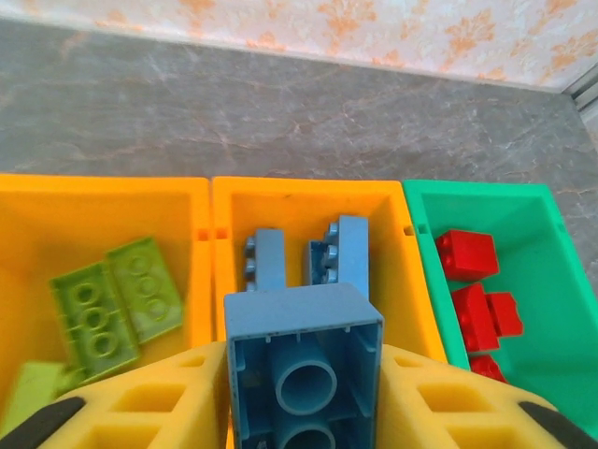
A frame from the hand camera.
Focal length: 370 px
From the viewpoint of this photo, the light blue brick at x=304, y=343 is 7.8 cm away.
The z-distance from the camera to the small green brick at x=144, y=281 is 23.2 cm.
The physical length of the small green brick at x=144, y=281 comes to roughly 6.2 cm.
